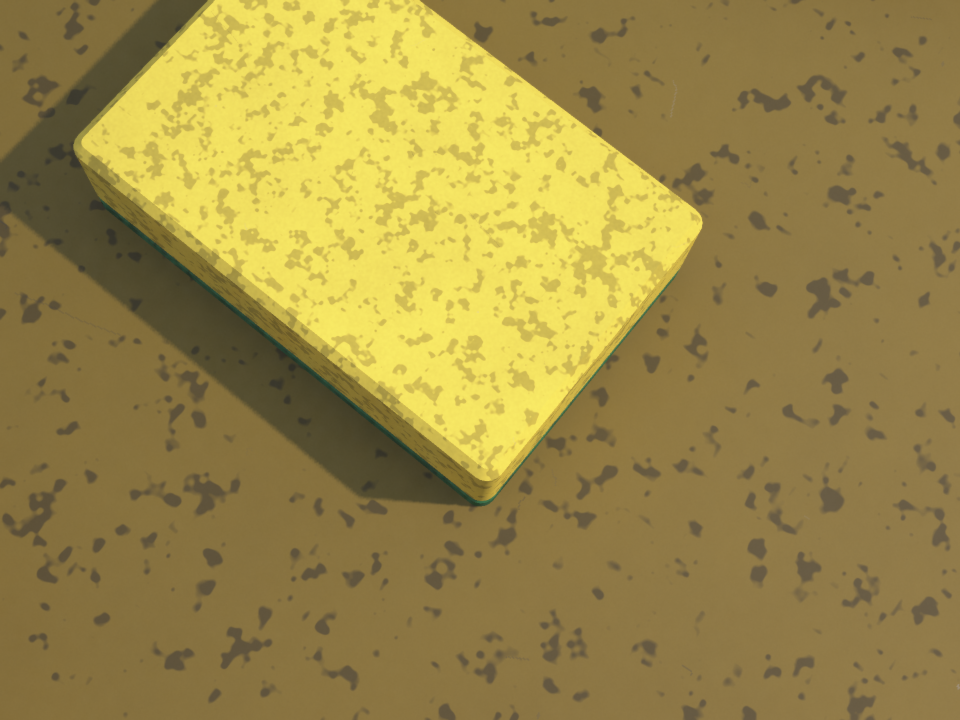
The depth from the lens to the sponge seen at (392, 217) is 314 millimetres.
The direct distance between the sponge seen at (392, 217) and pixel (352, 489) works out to 61 millimetres.
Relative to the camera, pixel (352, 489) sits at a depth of 333 millimetres.
